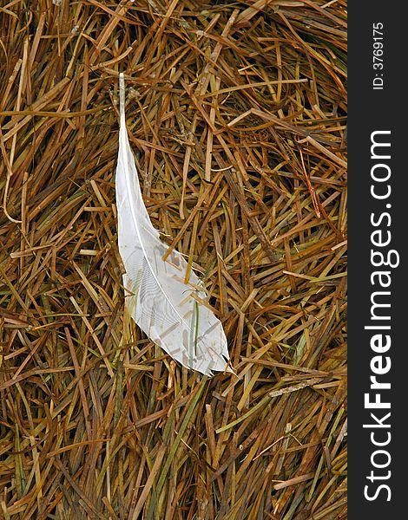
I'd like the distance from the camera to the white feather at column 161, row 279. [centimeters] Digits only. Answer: 48.1
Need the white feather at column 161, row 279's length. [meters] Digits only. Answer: 0.155
